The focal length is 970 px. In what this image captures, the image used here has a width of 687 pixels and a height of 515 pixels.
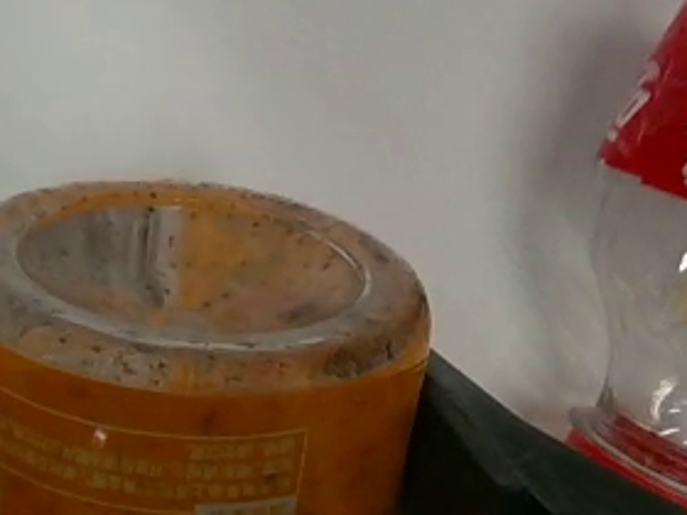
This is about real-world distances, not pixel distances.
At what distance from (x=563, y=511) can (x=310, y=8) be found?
152mm

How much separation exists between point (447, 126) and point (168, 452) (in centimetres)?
13.2

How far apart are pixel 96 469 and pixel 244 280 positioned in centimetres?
4.3

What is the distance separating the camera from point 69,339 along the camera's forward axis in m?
0.092

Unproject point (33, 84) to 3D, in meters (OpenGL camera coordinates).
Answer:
(-0.074, 0.042, -0.225)

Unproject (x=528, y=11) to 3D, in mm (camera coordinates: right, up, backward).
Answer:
(38, 51, -207)

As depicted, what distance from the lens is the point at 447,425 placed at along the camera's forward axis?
111 mm

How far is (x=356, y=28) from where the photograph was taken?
212 mm

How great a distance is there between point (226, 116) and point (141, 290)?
0.097 m

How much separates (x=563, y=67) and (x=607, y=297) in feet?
0.172

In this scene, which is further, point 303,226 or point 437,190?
point 437,190

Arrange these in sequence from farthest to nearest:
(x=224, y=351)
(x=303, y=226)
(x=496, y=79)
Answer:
1. (x=496, y=79)
2. (x=303, y=226)
3. (x=224, y=351)

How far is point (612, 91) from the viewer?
204mm

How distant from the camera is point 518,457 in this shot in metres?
0.099

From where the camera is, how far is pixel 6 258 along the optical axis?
0.108 m

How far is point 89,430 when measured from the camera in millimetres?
90

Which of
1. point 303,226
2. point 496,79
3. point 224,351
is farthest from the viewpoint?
point 496,79

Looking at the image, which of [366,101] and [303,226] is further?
[366,101]

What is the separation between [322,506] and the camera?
0.334 feet

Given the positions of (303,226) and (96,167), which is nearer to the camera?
(303,226)

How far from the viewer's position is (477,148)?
208 mm

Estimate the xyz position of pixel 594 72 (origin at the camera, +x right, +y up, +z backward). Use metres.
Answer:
(0.050, 0.038, -0.204)

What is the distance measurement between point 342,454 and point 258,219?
4.6 cm
